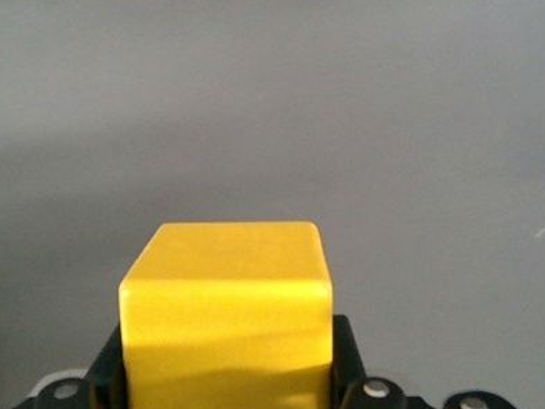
Input: I need the actual distance from the spot at pixel (540, 170) to the block seen at (224, 359), not the on-screen one. Answer in centimetres. A rough figure will do. Write "can't see it" for anything that's not in the picture.
Output: 44 centimeters
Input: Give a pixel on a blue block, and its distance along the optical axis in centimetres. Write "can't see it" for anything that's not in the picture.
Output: can't see it
Input: Next, the distance between the spot at pixel (282, 82) and the spot at pixel (301, 225). Answer in centimetres. A rough figure will do.
Output: 31 centimeters
